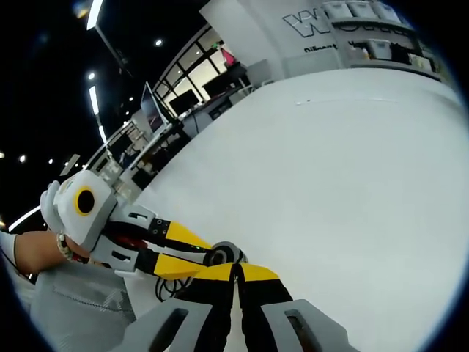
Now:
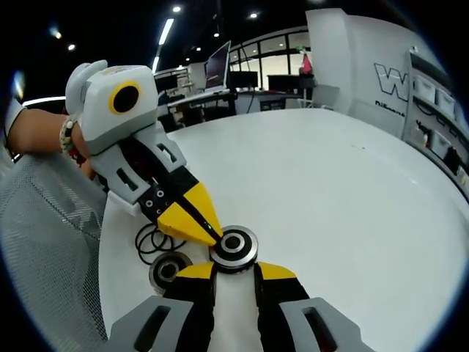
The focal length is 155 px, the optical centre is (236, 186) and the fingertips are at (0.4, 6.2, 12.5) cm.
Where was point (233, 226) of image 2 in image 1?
[215, 245]
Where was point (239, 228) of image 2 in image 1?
[220, 244]
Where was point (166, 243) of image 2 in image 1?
[177, 285]
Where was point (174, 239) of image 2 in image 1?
[181, 279]
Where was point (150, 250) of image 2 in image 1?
[169, 296]
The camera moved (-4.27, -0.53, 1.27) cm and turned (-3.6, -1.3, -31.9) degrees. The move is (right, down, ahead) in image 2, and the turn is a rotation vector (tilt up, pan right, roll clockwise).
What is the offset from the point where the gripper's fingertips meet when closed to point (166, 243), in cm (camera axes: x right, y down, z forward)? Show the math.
Same point in image 1: (177, 285)
Lens distortion: too large to triangulate
Estimated depth: about 14.6 cm
Right of the camera: about -7.4 cm
Down from the camera: about 6.0 cm
From the fingertips = (right, down, depth) - fingertips = (-7.4, 6.0, 14.6) - (0.4, 6.2, 12.5) = (-7.8, -0.2, 2.1) cm
If I closed now, would that point be between the fingertips? no
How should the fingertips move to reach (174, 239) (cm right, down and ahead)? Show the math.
Same point in image 1: (181, 279)
Lens distortion: too large to triangulate
Estimated depth: about 14.9 cm
Right of the camera: about -6.6 cm
Down from the camera: about 5.6 cm
From the fingertips = (right, down, depth) - fingertips = (-6.6, 5.6, 14.9) - (0.4, 6.2, 12.5) = (-7.0, -0.6, 2.4) cm
If I closed now, would that point be between the fingertips? no
